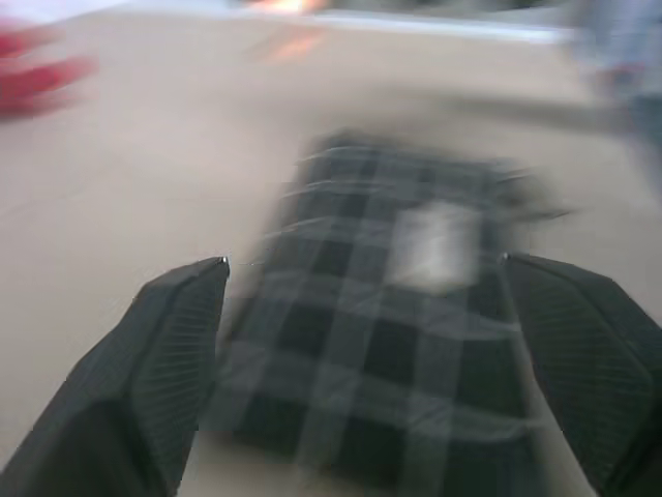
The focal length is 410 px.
Measured from the camera, is the spot at (565, 224) farther than the spot at (412, 359)? Format: JSON Answer: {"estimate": true}
Kindly provide the distance between the spot at (412, 359) and the spot at (565, 224). Give it in cm. Format: JSON Answer: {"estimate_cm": 14}
distance from camera to the pouch at (402, 332)? Give it in cm. Format: JSON Answer: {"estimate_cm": 18}
